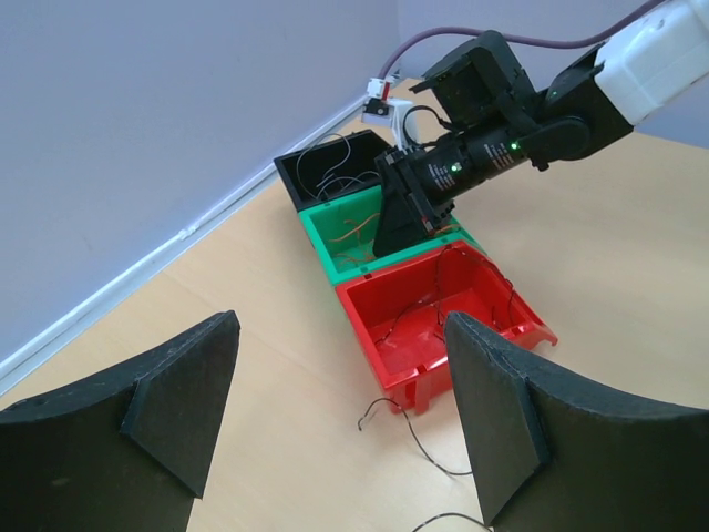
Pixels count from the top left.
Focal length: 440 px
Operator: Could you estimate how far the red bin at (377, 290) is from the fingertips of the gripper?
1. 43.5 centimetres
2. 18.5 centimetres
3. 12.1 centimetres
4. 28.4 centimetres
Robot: 4
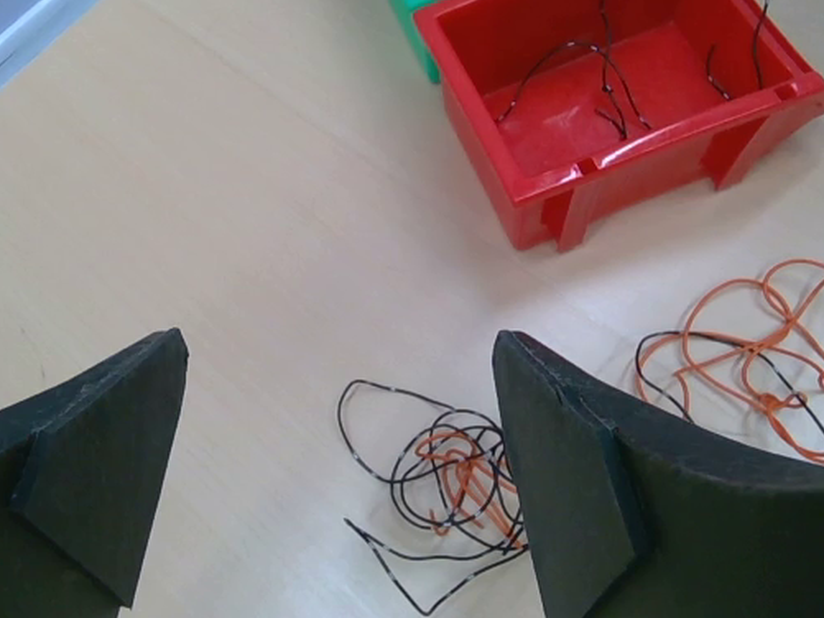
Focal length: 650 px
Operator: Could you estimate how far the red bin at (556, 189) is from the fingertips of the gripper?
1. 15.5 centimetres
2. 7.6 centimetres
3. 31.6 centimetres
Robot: 1
